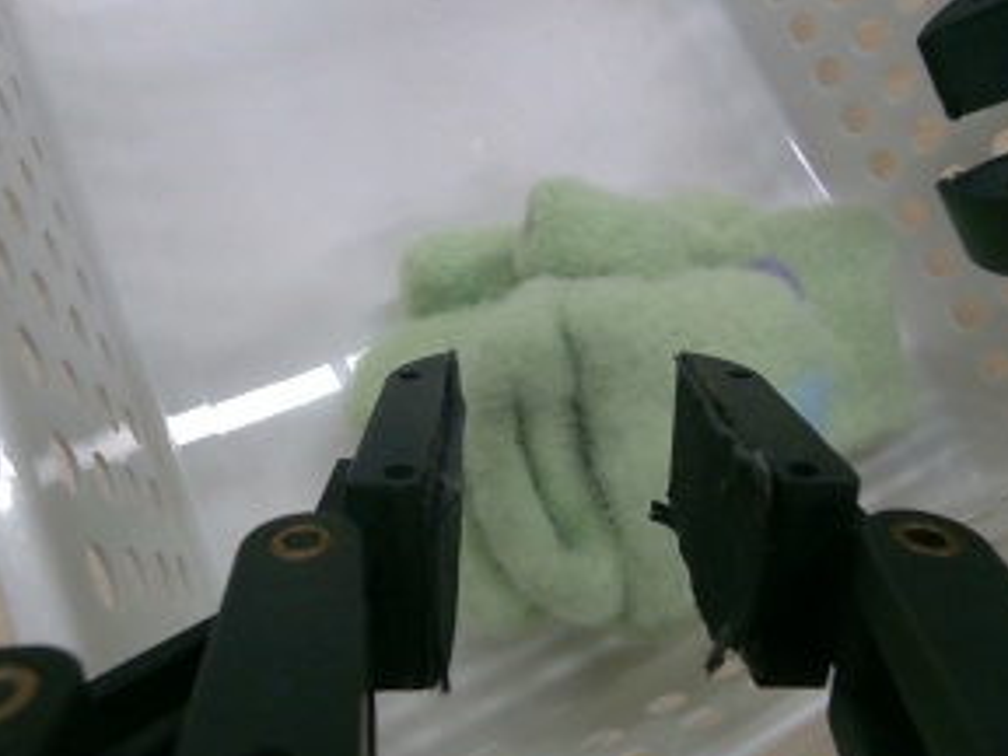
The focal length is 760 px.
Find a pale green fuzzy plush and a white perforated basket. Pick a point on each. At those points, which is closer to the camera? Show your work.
Pale green fuzzy plush: at (568, 299), depth ≈ 13.2 cm
White perforated basket: at (180, 120), depth ≈ 18.4 cm
Comparison: 13.2 < 18.4
Closer to the camera: pale green fuzzy plush
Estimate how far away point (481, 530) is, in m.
0.140
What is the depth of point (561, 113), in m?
0.211
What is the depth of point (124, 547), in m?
0.097
